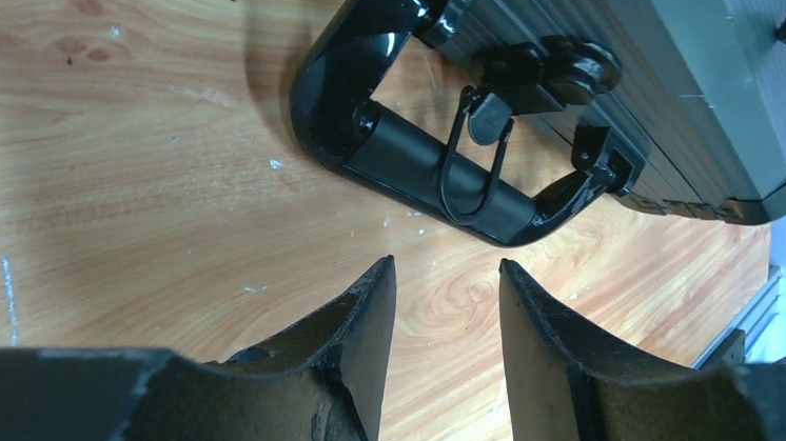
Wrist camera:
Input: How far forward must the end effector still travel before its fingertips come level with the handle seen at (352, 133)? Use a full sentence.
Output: Moving straight along its axis, the tool tip reaches the level of the handle seen at (352, 133) after 1.0 in.
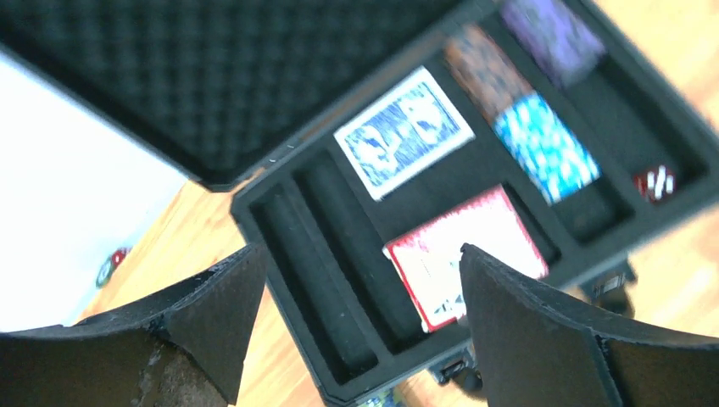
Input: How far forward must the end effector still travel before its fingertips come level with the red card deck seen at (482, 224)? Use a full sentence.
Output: Moving straight along its axis, the tool tip reaches the level of the red card deck seen at (482, 224) after 2.8 in.
